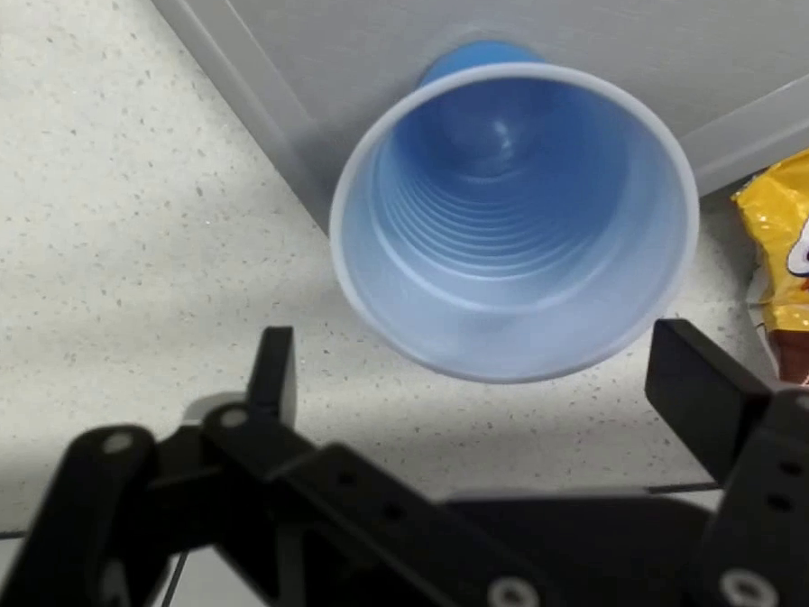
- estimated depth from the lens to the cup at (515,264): 23.3cm
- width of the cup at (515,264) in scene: 9.2cm
